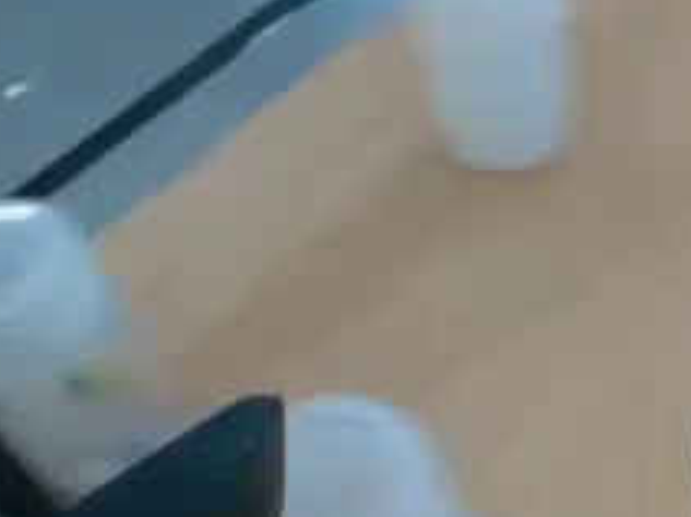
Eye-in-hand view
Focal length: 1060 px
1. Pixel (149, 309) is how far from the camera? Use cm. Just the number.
26.1
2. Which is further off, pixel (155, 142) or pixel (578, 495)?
pixel (155, 142)
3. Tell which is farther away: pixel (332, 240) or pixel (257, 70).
pixel (257, 70)
